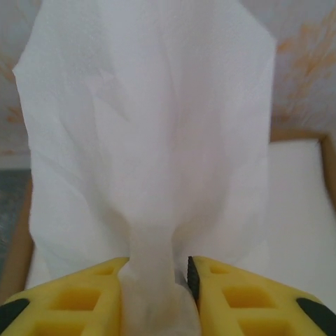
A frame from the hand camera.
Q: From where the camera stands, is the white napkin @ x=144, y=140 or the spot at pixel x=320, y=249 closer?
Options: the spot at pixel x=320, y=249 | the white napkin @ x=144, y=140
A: the white napkin @ x=144, y=140
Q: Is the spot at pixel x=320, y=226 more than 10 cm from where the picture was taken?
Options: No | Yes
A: Yes
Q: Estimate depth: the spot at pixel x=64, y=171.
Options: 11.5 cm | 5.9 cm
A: 11.5 cm
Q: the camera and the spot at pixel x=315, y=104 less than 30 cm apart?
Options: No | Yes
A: Yes
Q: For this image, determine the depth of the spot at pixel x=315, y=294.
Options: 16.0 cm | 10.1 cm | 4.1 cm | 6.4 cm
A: 16.0 cm
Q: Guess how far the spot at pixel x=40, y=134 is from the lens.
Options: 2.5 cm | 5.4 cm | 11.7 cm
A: 11.7 cm
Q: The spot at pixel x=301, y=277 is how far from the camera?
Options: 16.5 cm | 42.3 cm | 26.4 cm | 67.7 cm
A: 16.5 cm
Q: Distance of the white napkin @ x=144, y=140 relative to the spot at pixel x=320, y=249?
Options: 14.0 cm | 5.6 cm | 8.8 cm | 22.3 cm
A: 14.0 cm
